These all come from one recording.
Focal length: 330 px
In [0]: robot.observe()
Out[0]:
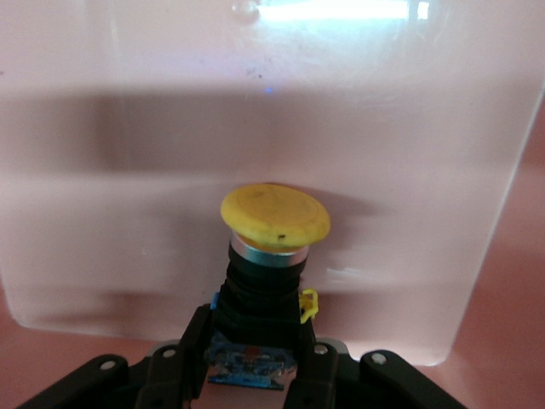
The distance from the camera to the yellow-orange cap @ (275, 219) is 12.5 centimeters.
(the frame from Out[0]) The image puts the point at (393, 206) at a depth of 13.8 centimeters.
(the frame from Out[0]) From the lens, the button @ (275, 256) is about 12.4 centimeters away.
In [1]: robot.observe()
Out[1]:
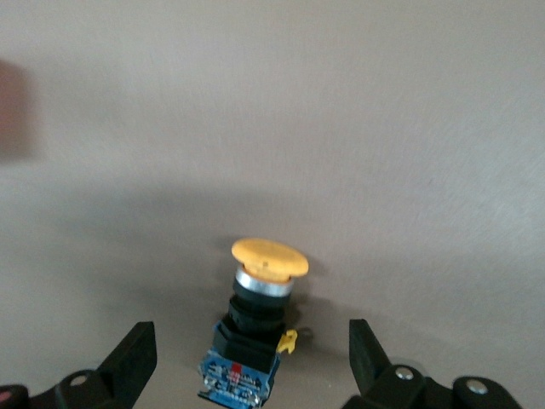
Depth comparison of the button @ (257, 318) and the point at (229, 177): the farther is the point at (229, 177).
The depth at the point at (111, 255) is 19.8 centimeters.
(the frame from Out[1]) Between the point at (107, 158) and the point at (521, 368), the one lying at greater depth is the point at (107, 158).
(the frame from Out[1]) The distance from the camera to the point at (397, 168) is 17.0 centimeters.
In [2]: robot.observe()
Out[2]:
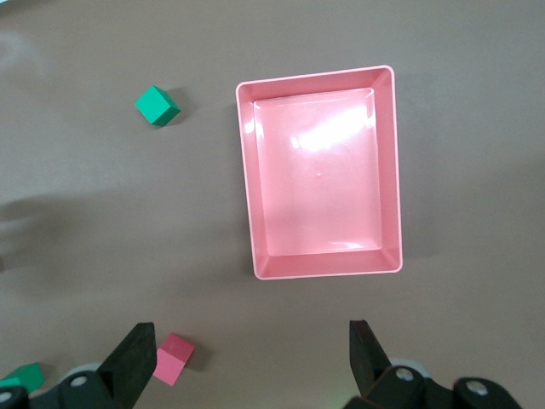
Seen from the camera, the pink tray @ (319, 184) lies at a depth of 62.2 centimeters.
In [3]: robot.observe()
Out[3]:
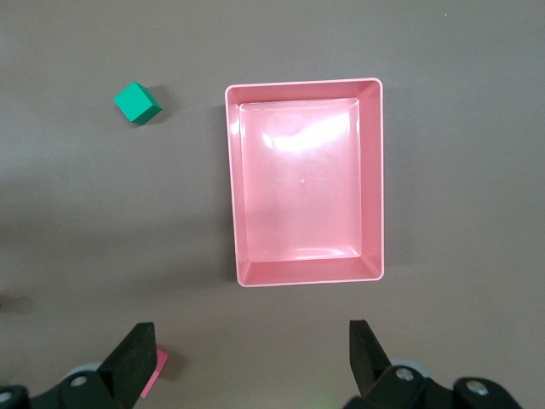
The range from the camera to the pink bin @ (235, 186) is 54.2 centimeters.
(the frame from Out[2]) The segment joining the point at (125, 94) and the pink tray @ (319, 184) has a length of 41.2 centimeters.
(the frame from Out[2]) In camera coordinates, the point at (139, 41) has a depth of 61.3 centimeters.
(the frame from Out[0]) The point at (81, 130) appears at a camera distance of 13.2 centimeters.
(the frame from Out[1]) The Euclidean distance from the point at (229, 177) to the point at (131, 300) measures 9.5 centimeters.
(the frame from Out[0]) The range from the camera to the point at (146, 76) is 12.4 centimeters.
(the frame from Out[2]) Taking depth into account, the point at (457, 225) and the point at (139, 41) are 68.6 centimeters apart.
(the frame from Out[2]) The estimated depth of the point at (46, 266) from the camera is 70.6 centimeters.
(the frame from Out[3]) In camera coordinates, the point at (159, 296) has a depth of 65.3 centimeters.
